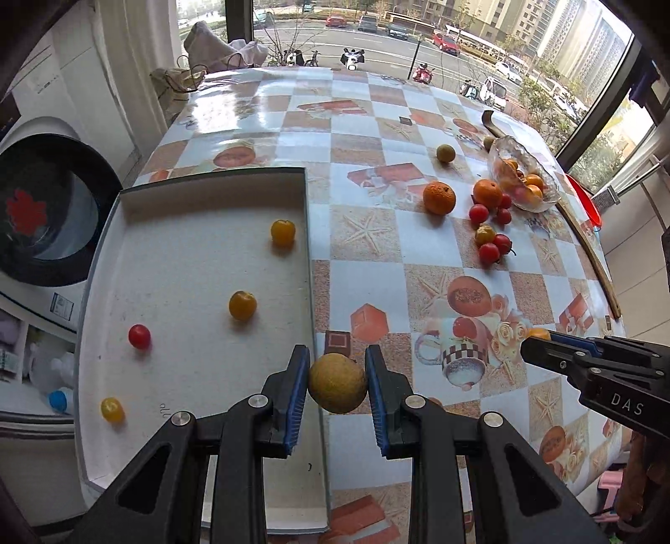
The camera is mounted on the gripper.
Along the camera's viewing axis, the surface at (297, 211) is twenty-four centimetres out.
The brown round fruit seen at (338, 383) has a depth from the camera of ten centimetres.
The surface at (558, 253) is at a depth of twenty-seven centimetres.
The vector from the brown round fruit seen at (338, 383) to the surface at (129, 239) has a length of twenty-six centimetres.
The surface at (129, 239) sits twenty-one centimetres from the camera.
From the lens, the surface at (156, 389) is about sixteen centimetres away.
The z-distance from the camera to the surface at (422, 247) is twenty-four centimetres.
